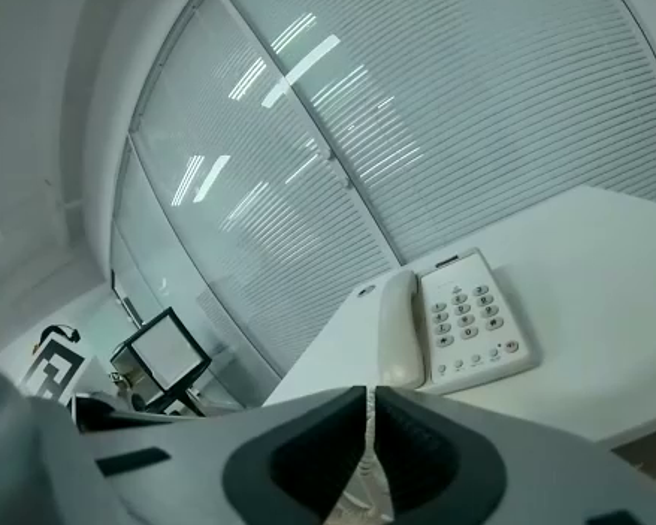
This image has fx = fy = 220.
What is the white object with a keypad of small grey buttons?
It is a corded telephone.
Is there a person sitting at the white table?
No, nobody is there.
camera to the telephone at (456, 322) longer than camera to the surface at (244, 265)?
Nope
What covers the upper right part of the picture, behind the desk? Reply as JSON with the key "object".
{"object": "window blinds behind glass"}
